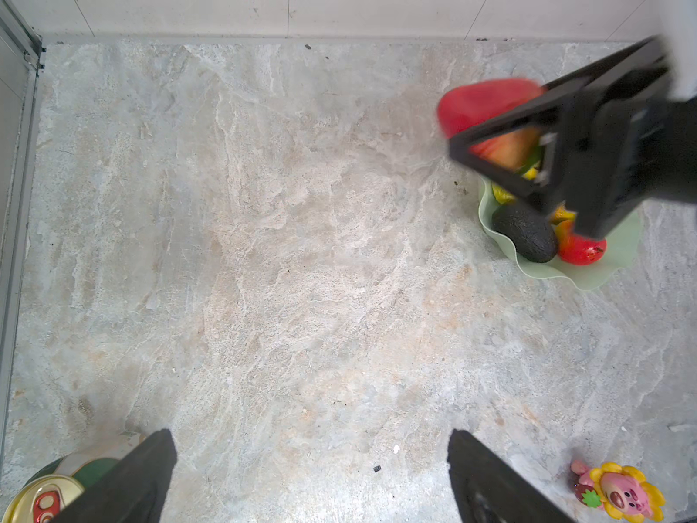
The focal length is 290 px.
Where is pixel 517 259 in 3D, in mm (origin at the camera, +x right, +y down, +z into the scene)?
(223, -1, 426)

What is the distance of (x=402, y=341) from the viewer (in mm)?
375

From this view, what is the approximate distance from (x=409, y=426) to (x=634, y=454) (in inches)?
11.67

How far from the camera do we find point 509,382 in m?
0.395

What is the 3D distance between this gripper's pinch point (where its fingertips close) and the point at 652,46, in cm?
24.9

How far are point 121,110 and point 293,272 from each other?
1.031 feet

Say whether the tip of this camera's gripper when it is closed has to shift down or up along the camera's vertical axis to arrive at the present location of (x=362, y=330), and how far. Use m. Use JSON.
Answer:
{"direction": "down", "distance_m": 0.027}

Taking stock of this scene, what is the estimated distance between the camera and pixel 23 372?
0.267 meters

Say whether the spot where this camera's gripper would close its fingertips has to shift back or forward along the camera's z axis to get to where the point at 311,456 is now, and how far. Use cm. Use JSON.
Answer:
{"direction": "forward", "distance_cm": 22.2}

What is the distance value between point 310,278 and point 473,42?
1.632 feet

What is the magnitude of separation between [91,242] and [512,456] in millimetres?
556

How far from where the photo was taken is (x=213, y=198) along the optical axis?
36.5 cm

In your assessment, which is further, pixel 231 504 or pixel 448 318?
pixel 448 318

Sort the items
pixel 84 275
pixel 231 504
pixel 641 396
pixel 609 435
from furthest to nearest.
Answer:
pixel 641 396
pixel 609 435
pixel 84 275
pixel 231 504

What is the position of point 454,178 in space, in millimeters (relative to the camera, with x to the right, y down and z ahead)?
(154, -115, 465)

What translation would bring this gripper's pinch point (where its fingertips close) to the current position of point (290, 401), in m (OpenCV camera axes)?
(-0.055, 0.094, 0.231)

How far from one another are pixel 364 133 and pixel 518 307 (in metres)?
0.314

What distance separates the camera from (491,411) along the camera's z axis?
37.8 centimetres

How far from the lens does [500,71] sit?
0.552m

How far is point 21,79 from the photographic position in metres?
0.353

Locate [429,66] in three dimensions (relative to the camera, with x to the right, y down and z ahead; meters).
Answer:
(0.129, -0.300, 0.516)

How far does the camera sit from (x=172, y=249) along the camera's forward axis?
0.335 metres

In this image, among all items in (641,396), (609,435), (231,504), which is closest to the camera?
(231,504)

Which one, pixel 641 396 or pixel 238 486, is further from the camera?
pixel 641 396

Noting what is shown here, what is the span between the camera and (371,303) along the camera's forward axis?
0.379 metres

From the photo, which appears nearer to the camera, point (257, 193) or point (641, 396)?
point (257, 193)

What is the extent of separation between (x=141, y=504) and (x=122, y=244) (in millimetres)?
348
